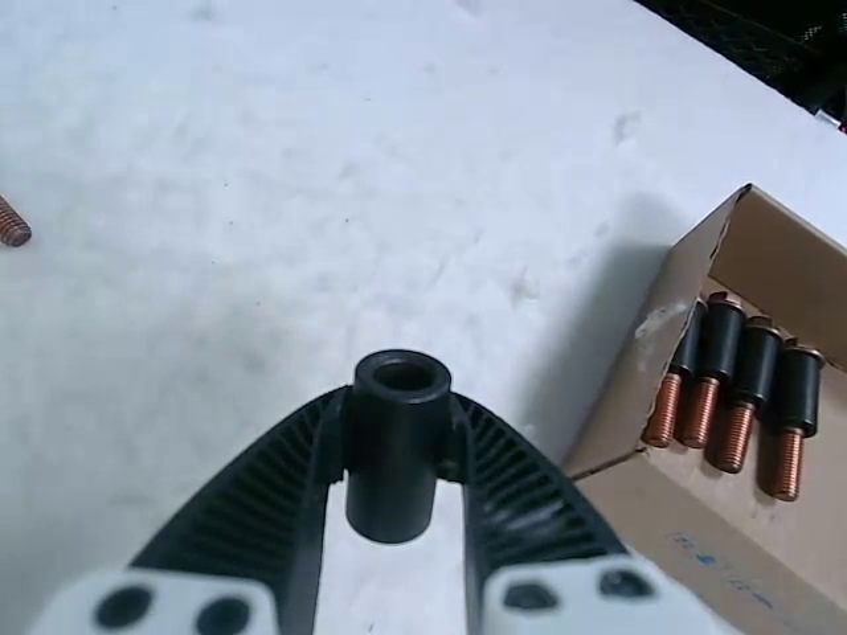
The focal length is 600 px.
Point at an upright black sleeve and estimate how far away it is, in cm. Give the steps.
Pixel: (395, 451)
Edges: (400, 349), (408, 541)
Apparent size = √((408 - 400)² + (541 - 349)²) = 192 px
True size ≈ 4.2 cm
Depth = focal length × true size / apparent size = 600 × 4.2 / 192 = 13.1 cm
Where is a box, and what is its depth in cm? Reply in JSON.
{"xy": [688, 531], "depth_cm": 19.1}
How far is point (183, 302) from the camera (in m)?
0.215
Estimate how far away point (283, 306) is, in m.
0.224
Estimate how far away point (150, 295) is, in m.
0.213
